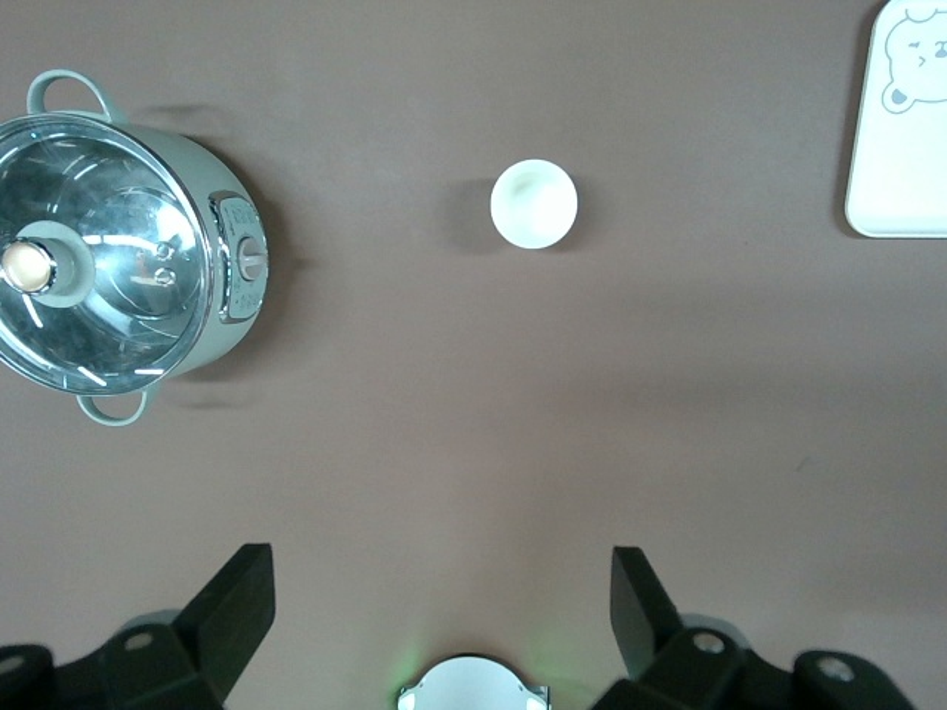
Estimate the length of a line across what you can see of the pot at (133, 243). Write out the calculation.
Actual span ≈ 26.3 cm
Edges: (30, 378), (181, 137)
Apparent span = √((181 - 30)² + (378 - 137)²) = 284 px
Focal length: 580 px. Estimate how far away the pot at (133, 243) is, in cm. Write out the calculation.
Distance = focal length · actual span / apparent span = 580 · 26.3 / 284 = 53.7 cm
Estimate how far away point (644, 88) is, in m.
0.56
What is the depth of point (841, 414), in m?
0.62
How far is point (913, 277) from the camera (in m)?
0.58
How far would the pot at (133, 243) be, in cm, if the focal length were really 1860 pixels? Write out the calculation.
Distance = focal length · actual span / apparent span = 1860 · 26.3 / 284 = 172.2 cm
